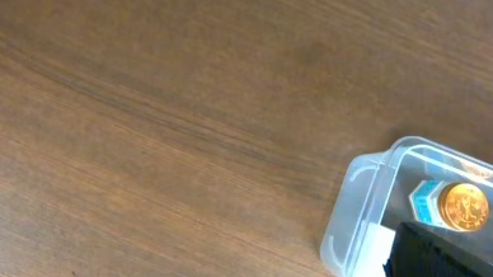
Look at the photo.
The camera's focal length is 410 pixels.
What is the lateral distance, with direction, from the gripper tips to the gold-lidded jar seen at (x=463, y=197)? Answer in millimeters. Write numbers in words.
Right two hundred twenty-four millimetres
